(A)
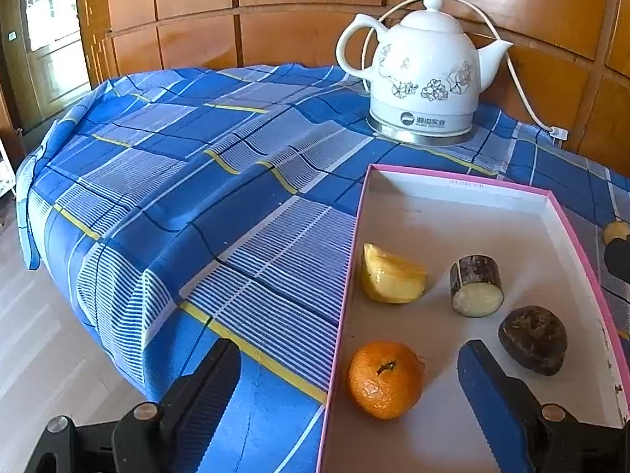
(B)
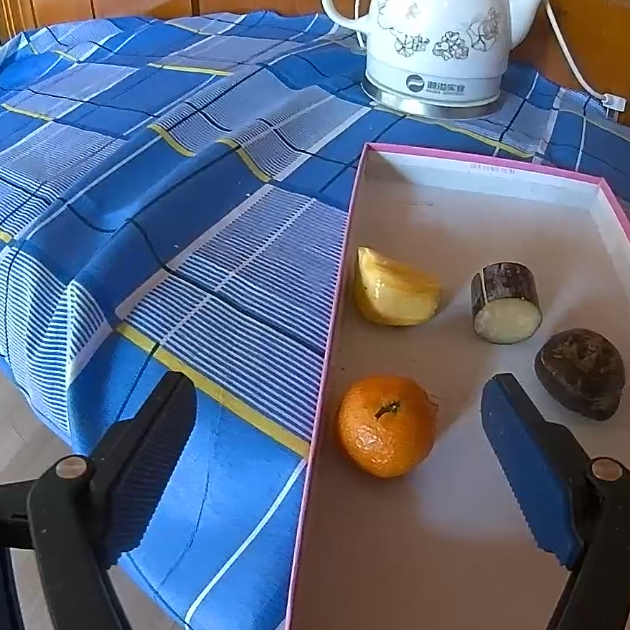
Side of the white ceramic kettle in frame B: right.
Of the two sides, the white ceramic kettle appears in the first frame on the right.
